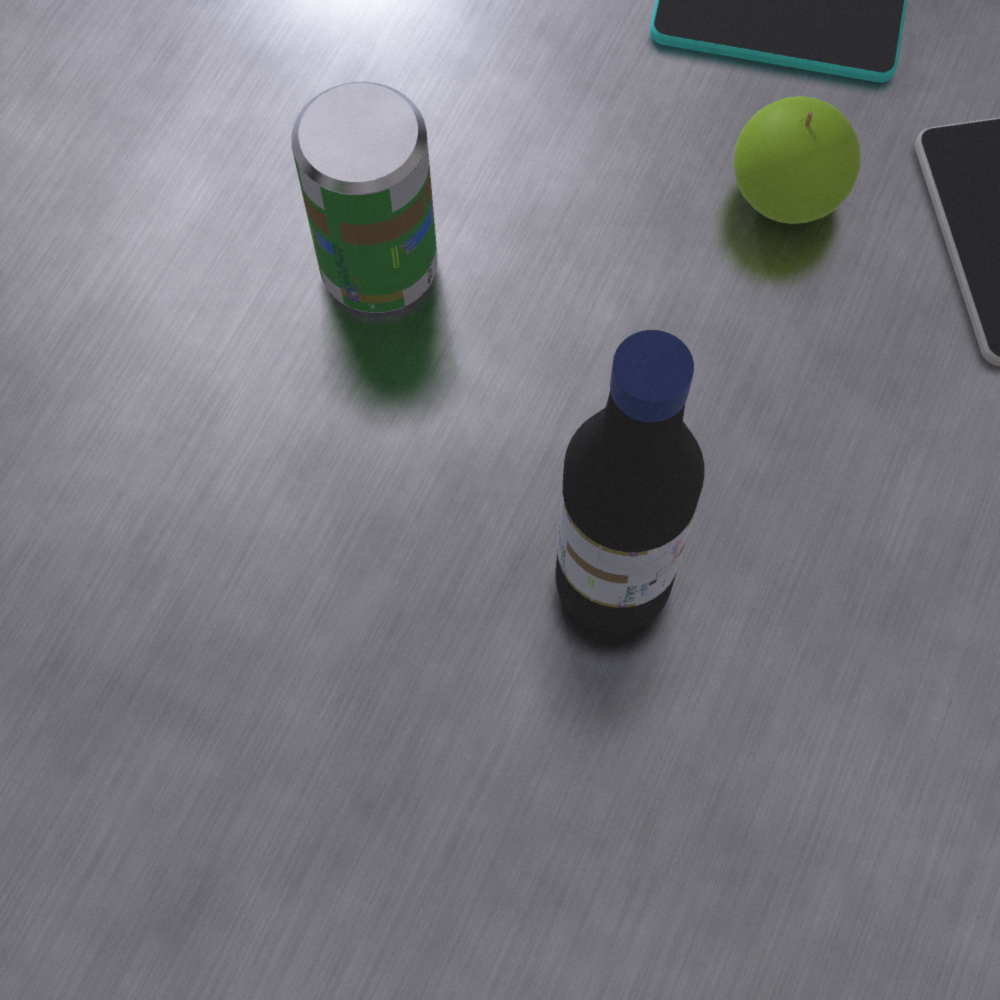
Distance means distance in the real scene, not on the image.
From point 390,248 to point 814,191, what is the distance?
0.753ft

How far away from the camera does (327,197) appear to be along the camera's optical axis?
0.722m

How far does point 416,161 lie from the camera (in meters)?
0.719

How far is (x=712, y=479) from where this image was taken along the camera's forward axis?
2.570 feet

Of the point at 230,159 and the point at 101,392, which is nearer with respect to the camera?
the point at 101,392

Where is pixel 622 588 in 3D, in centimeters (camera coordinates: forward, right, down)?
(68.9, 5.7, 4.1)

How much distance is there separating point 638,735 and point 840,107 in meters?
0.396

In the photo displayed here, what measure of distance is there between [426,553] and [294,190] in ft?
0.775

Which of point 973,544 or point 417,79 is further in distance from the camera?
point 417,79

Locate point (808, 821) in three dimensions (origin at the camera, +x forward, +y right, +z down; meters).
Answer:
(0.714, 0.148, 0.154)

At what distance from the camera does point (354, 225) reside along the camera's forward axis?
739mm

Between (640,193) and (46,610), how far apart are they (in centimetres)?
39.9

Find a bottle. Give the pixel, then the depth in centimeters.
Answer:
(630, 489), 60.5 centimeters

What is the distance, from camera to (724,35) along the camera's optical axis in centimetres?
88.4

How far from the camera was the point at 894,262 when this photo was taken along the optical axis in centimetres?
83.3

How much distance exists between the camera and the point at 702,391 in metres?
0.803

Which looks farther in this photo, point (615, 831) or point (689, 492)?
point (615, 831)

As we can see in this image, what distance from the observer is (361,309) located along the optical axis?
81.7 cm
